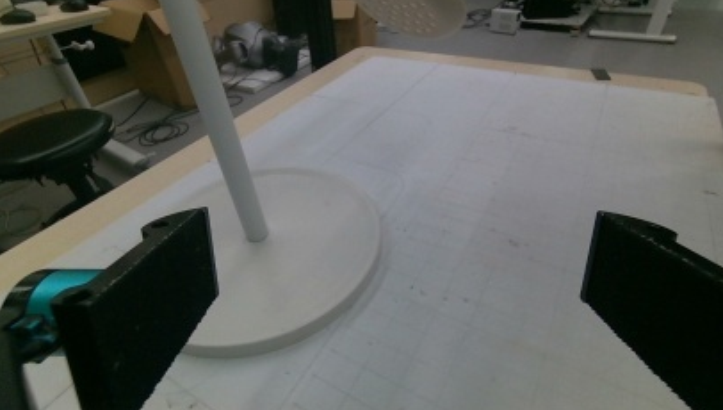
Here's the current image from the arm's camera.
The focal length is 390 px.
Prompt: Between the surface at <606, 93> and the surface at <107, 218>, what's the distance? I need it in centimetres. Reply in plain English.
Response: A straight line from the surface at <606, 93> to the surface at <107, 218> would be 63.5 cm long.

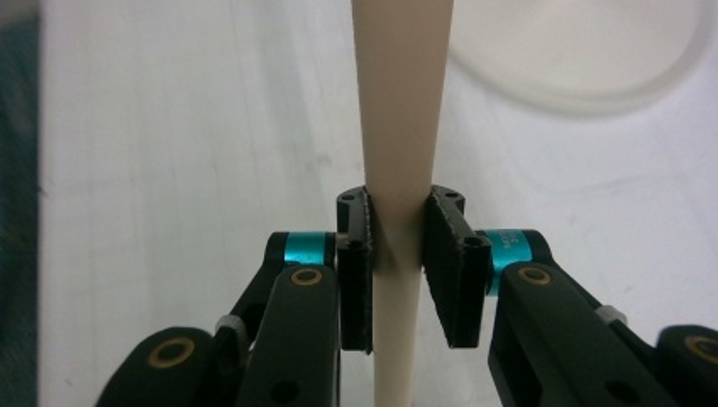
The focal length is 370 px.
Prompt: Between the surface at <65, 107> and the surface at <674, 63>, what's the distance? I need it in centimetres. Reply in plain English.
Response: A straight line from the surface at <65, 107> to the surface at <674, 63> would be 37.9 cm long.

